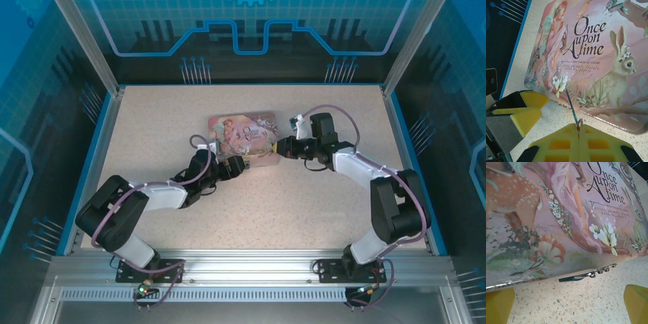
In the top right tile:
> Range to the spot at pixel (591,6) in millimetres? Reply in plain English.
About 171 millimetres from the camera.
> How far into the scene is the spot at pixel (617,87), counting from the camera in millimetres? Reply in plain English.
Roughly 121 millimetres.
> What depth does the camera see the spot at pixel (492,20) at in millimetres? Reply in plain English.
That's 640 millimetres.
> Tell me how far it is between the spot at pixel (507,44) and the spot at pixel (503,63). (in millimetres) Reply in plain English.
Estimated: 99 millimetres.
> Depth-wise, the spot at pixel (621,39) or the spot at pixel (507,44): which comes first? Reply in plain English.
The spot at pixel (621,39) is closer.
> Which is farther from the spot the photo was taken from, the spot at pixel (503,63) or the spot at pixel (577,141)? Reply in plain English.
The spot at pixel (503,63) lies farther out.
> How distant is the spot at pixel (621,39) from the spot at pixel (577,141) in millimetres? Reply in plain English.
I'd say 106 millimetres.
